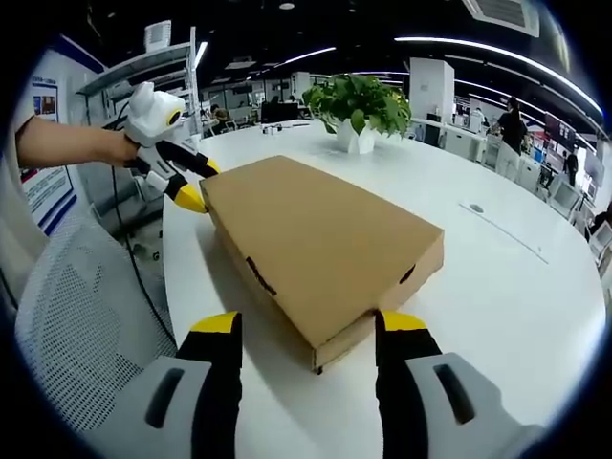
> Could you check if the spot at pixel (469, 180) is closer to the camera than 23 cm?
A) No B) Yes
A) No
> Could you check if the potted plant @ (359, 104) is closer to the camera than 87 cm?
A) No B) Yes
B) Yes
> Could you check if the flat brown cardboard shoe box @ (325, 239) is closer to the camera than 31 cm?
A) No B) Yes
B) Yes
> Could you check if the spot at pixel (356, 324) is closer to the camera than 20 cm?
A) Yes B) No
A) Yes
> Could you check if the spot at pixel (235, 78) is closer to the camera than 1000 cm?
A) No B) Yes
B) Yes
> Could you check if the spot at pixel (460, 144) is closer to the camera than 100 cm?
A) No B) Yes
A) No
